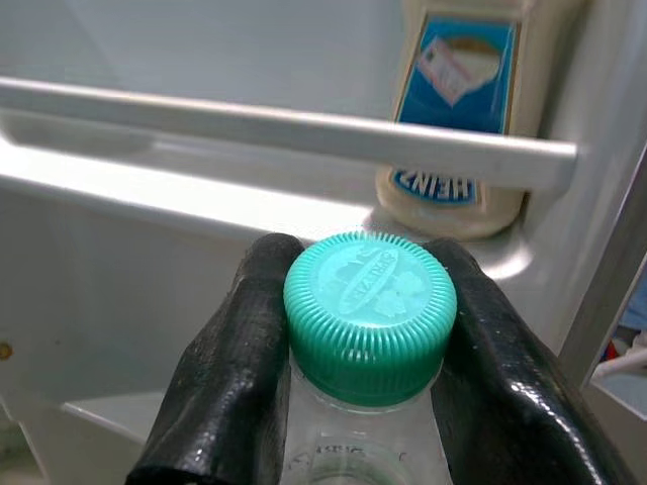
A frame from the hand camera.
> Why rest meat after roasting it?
Resting lets the juices settle so the meat stays moist when it's cut.
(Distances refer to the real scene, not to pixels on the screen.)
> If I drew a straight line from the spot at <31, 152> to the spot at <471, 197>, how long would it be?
257 millimetres.
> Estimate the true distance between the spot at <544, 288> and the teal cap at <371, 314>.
110 millimetres.
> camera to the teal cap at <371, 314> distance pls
66 millimetres.
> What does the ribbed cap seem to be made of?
It seems to be made of plastic.
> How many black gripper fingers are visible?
Two
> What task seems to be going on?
Moving a bottle into or out of a fridge door
